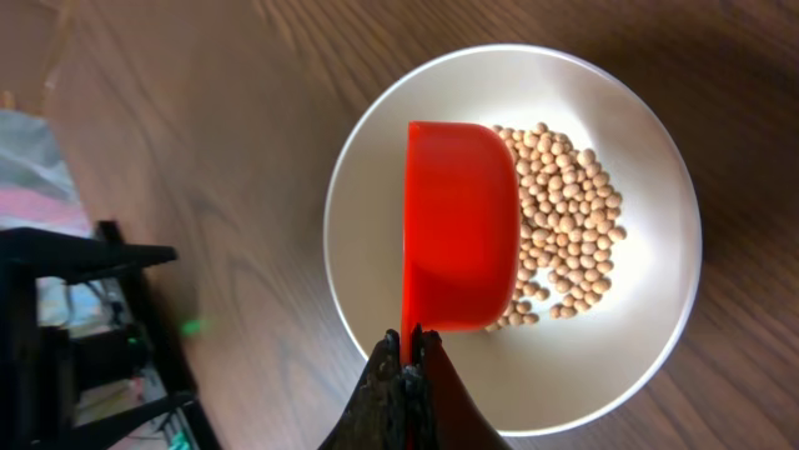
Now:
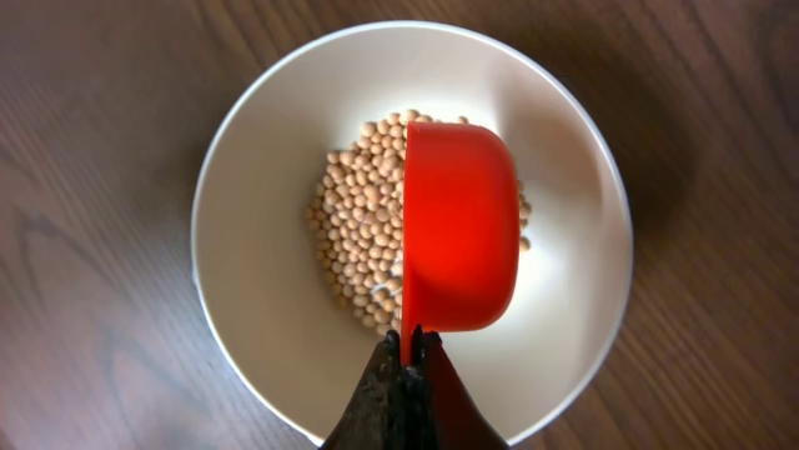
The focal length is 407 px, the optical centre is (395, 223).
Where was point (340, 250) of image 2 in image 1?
hidden
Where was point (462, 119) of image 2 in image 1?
[541, 125]
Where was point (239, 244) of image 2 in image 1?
[362, 251]
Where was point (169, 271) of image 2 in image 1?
[323, 294]
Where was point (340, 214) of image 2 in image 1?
hidden
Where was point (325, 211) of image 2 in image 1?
hidden
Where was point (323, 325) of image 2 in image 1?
hidden
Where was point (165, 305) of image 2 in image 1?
[322, 322]
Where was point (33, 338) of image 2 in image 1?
[237, 351]
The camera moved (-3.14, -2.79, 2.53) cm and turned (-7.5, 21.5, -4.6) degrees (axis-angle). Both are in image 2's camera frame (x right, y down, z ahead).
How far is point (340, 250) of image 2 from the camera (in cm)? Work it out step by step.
In image 1: hidden, so can't triangulate
Depth by eye ≈ 21.8 cm
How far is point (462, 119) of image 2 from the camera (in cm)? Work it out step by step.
In image 1: (541, 125)
Lens distortion: small
Corrected for the turn = (541, 125) rotated by (7.5, -21.5, 4.6) degrees = (394, 80)
Disparity in x = 394 - 462 = -68 px
Pixels from centre = 394 - 395 = -1 px
Depth = (focal length * move right - pixels from centre * move ahead) / disparity = (407 * (-3.14) - (-1) * 2.53) / (-68) = (-1277.98 - (-2.53)) / (-68) = -1275.45 / (-68) = 18.8 cm
